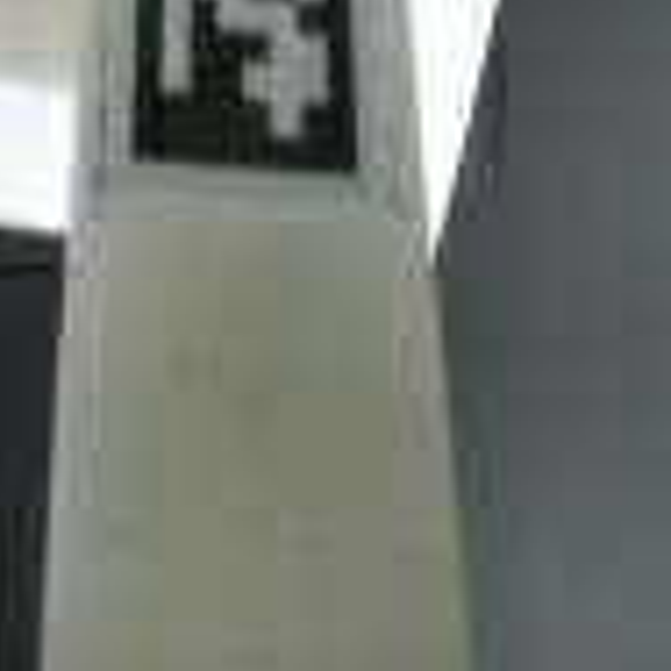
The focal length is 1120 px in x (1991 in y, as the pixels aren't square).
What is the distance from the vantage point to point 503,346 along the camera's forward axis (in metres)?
0.273

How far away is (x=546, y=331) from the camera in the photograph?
0.893 ft

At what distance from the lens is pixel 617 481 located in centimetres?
29.9

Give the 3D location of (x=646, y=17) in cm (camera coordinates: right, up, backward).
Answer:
(6.0, 3.5, -23.5)

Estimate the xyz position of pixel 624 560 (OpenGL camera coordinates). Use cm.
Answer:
(7.6, -3.4, -31.5)

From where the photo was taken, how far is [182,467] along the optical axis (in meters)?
0.083

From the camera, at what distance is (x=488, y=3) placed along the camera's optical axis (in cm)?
18.9

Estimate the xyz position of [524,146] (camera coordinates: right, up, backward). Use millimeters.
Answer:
(39, 22, -247)

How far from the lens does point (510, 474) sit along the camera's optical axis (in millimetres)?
294

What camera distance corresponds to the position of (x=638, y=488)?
0.989 ft

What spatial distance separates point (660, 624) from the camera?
329 millimetres

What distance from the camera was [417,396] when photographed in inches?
3.48
